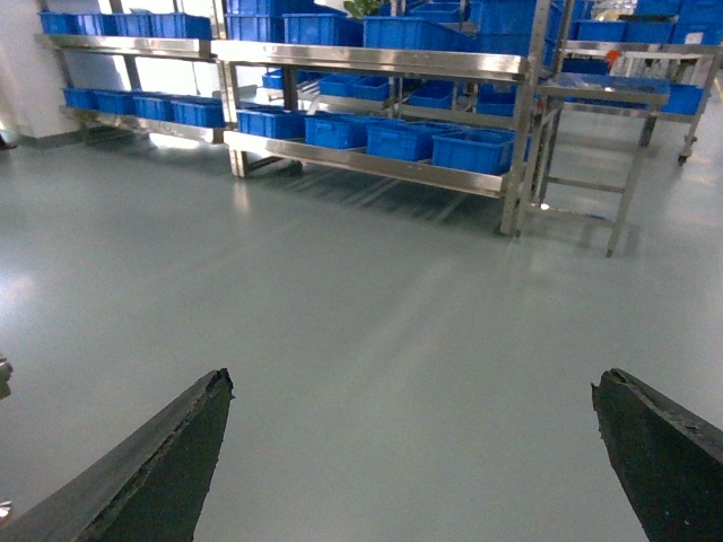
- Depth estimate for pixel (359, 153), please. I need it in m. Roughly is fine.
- about 2.54 m
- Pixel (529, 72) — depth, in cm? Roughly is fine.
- about 204 cm
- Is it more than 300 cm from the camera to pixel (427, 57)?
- no
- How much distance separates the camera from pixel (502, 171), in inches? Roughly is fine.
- about 92 in
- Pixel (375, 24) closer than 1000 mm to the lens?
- no
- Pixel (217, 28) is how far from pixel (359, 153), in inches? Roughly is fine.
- about 50 in
